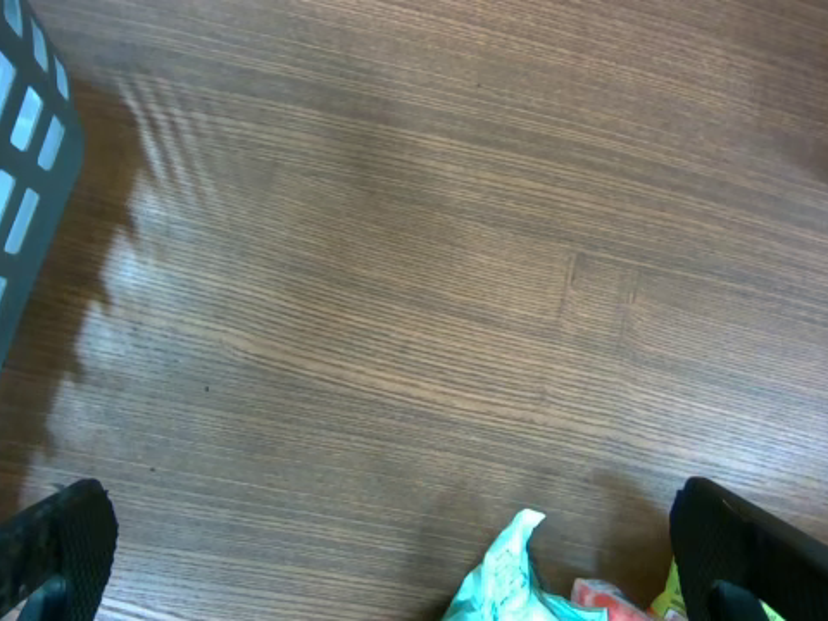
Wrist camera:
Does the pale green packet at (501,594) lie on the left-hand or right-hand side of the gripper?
To grasp the pale green packet at (501,594), the jaws have to slide right.
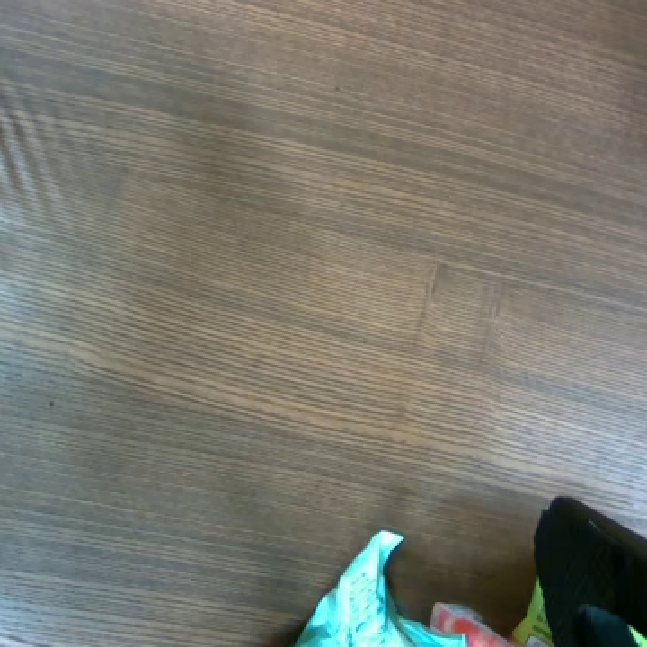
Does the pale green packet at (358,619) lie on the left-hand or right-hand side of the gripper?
To grasp the pale green packet at (358,619), the jaws have to slide right.
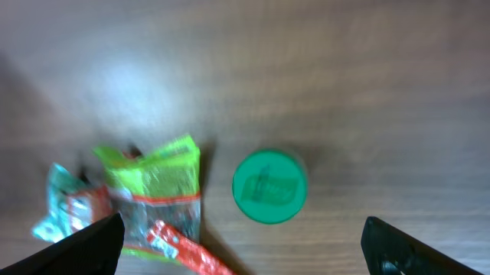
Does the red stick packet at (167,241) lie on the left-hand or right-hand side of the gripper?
To grasp the red stick packet at (167,241), the jaws have to slide left.
